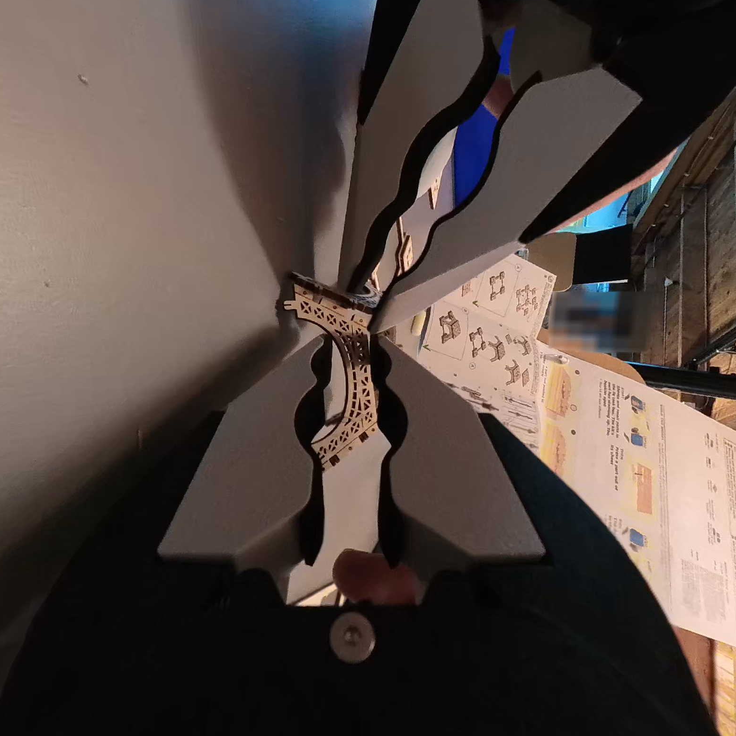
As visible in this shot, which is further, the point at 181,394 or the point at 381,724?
the point at 181,394

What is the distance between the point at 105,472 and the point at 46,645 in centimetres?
3.5

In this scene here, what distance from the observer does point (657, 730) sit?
4.4 cm

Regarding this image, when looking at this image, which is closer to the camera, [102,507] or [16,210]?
[16,210]

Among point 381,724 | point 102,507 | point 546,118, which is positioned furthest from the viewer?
point 546,118

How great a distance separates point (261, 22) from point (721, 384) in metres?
1.013

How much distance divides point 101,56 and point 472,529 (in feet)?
0.350

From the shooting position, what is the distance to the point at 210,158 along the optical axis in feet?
0.311

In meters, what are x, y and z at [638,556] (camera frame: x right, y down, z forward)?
(0.315, 0.221, 0.460)

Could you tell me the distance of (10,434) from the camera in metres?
0.061

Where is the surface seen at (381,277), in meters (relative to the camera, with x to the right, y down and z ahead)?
(0.008, -0.059, 0.253)

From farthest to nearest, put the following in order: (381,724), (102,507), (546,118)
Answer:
(546,118) → (102,507) → (381,724)

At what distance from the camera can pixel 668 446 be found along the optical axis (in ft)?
1.747

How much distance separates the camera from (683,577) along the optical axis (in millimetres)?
471

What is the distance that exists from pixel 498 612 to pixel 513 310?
483mm

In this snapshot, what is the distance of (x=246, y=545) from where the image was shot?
6.3cm

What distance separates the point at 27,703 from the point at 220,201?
0.102m

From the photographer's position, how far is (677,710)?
4.8 cm

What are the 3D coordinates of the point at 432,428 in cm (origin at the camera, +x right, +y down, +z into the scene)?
(1.5, 1.4, 9.0)

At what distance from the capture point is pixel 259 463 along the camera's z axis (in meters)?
0.078

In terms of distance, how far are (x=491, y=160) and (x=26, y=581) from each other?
0.147 metres

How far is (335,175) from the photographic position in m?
0.165

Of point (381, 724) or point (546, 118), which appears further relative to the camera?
point (546, 118)
